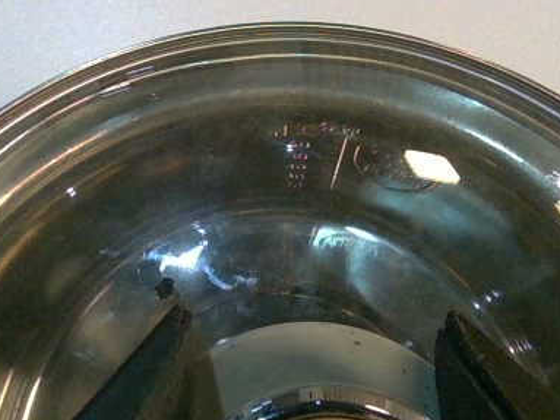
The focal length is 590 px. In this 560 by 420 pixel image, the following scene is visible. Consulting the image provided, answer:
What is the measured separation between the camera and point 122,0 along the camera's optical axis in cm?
32.4

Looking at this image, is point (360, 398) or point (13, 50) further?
point (13, 50)

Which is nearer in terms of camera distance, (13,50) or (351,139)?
(351,139)

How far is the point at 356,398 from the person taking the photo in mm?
82

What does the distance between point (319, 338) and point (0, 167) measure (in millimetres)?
93

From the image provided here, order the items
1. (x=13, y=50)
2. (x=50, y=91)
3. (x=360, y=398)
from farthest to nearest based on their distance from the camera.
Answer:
1. (x=13, y=50)
2. (x=50, y=91)
3. (x=360, y=398)

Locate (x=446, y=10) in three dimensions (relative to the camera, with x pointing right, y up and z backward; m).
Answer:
(0.094, 0.112, -0.332)

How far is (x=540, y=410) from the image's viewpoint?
0.075m

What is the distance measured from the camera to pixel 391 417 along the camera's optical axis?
8.1 centimetres

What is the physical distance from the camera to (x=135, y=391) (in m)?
0.075

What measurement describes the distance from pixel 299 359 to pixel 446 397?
0.077ft

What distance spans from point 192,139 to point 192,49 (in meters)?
0.025

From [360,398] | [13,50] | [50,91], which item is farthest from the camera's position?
[13,50]

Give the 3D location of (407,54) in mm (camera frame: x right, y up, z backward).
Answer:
(35, 43, -164)

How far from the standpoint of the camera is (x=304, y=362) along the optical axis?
0.093 metres

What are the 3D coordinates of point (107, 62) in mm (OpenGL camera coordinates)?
(-46, 39, -153)

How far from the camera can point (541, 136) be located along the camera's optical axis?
6.38 inches

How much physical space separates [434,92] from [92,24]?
0.224 m

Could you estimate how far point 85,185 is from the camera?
0.155 m

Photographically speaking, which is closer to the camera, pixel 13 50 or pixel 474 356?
pixel 474 356

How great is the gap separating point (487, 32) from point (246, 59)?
8.46 inches

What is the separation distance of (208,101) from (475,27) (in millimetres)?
224

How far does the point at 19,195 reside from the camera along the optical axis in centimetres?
14.5
